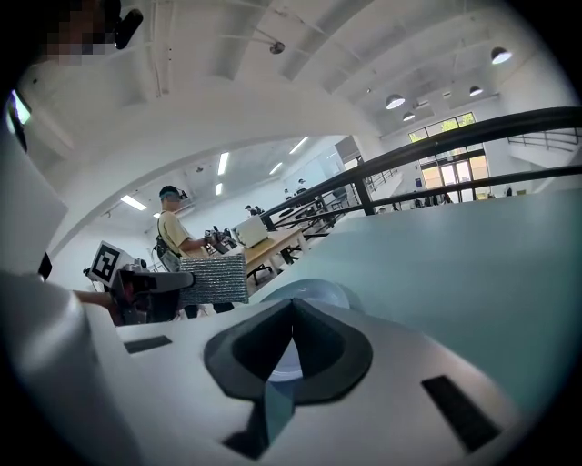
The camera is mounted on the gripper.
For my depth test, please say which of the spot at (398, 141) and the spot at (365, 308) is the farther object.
The spot at (398, 141)
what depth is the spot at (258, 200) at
Approx. 587.2 centimetres
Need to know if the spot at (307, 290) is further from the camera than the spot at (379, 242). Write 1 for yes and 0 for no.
0
